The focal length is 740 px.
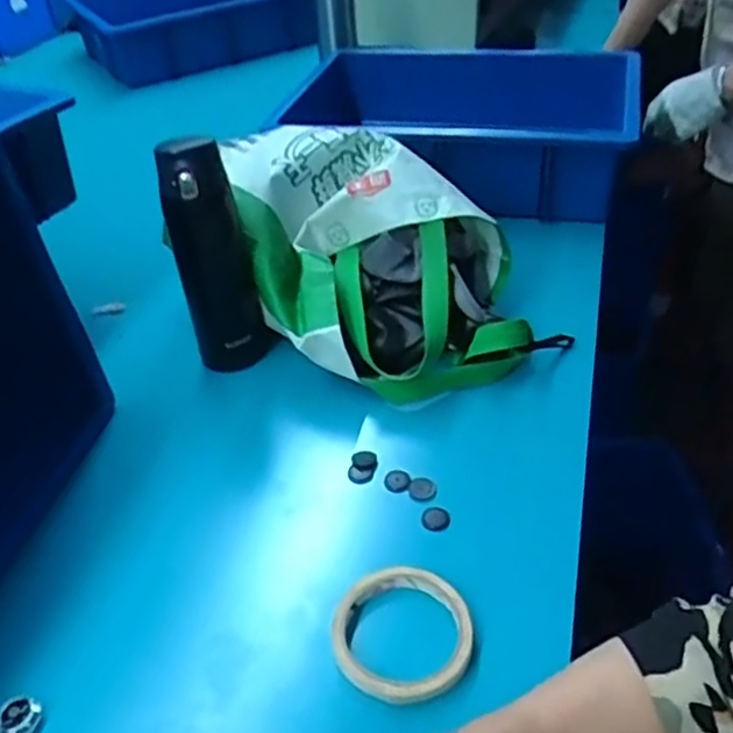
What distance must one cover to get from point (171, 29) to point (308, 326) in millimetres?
814

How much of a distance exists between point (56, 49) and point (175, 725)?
50.43 inches

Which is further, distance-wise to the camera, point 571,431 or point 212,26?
point 212,26

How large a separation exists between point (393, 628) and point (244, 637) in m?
0.100

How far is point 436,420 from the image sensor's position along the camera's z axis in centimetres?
67.8

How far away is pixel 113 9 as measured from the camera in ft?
4.948

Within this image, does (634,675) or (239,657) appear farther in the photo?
(239,657)

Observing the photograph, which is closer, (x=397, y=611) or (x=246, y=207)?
(x=397, y=611)

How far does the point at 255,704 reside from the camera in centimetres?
46.5

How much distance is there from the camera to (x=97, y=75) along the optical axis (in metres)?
1.344

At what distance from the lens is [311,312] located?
65.8 centimetres

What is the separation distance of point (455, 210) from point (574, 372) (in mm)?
187

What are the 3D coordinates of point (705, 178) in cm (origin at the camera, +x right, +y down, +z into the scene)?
(47.6, -26.3, 104.0)

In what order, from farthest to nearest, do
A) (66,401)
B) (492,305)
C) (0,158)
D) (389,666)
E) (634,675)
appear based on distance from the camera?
1. (492,305)
2. (66,401)
3. (0,158)
4. (389,666)
5. (634,675)

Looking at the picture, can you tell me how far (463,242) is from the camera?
2.341 ft

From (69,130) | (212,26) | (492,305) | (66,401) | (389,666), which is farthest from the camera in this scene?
(69,130)

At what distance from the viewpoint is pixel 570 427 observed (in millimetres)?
685

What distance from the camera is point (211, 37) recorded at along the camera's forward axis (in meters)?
1.249

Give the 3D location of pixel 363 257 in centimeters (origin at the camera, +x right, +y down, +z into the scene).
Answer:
(-0.3, -10.2, 69.8)

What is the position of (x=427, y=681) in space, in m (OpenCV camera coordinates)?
(0.037, 0.193, 0.455)

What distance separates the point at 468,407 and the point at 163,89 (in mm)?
958

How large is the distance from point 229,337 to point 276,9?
2.716 feet

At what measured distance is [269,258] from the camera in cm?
66.4
